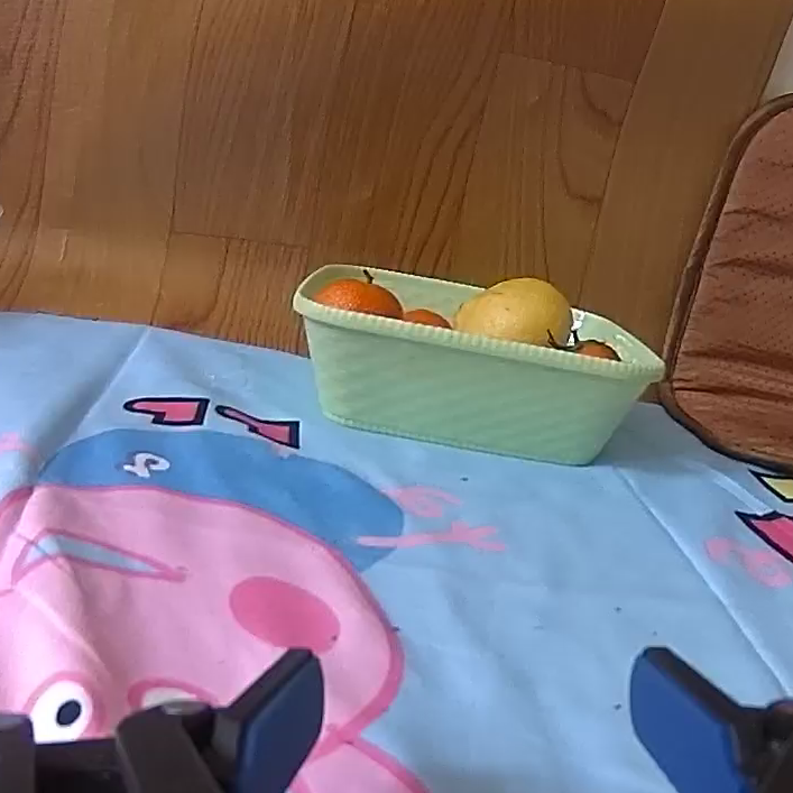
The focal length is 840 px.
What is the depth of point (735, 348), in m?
0.555
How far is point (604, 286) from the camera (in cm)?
54.3
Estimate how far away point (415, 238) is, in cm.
50.8
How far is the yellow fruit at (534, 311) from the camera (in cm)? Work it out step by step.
Actual span: about 5.5 cm
Edges: (468, 300), (573, 318)
Span in pixels = sqrt((573 - 468)^2 + (318 - 300)^2) = 107 px
Distance from the camera = focal length * actual span / span in pixels = 840 * 5.5 / 107 = 43.2 cm
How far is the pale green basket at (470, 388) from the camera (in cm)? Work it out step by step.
Actual span: about 14.7 cm
Edges: (306, 337), (634, 402)
Span in pixels = sqrt((634 - 306)^2 + (402 - 337)^2) = 334 px
Distance from the camera = focal length * actual span / span in pixels = 840 * 14.7 / 334 = 37.0 cm
